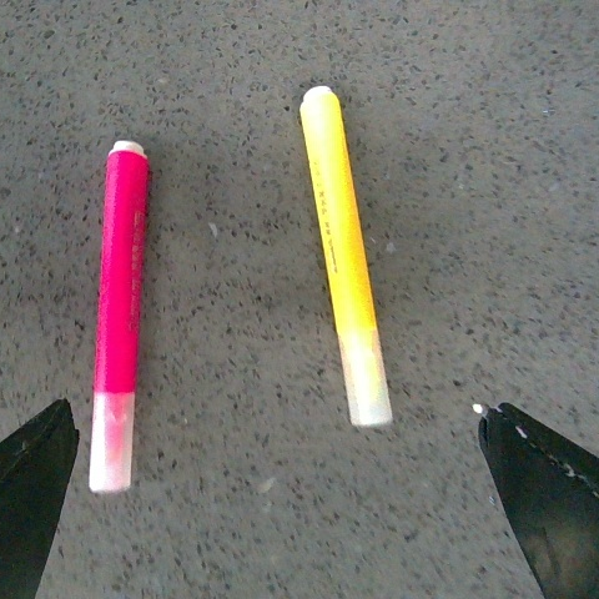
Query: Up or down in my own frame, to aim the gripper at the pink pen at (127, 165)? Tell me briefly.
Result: The gripper should go up.
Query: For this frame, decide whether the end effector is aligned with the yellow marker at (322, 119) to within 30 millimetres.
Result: Nope.
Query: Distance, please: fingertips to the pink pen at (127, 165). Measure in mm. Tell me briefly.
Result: 123 millimetres from the fingertips.
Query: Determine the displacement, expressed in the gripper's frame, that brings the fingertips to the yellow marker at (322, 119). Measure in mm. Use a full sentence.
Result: The gripper should go 27 millimetres right, 37 millimetres up and 123 millimetres forward.
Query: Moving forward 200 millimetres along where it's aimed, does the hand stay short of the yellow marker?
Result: Nope.
